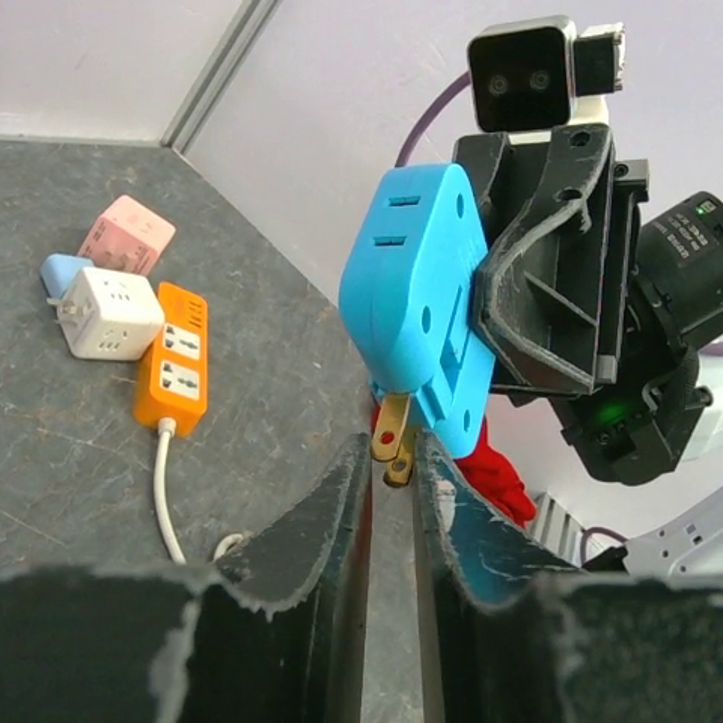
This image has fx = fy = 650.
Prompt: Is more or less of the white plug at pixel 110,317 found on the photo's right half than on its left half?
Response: Less.

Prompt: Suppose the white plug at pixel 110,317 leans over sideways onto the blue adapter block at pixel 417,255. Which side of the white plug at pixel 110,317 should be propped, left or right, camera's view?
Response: Right.

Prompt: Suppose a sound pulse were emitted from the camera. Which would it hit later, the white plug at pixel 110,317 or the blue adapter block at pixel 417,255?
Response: The white plug.

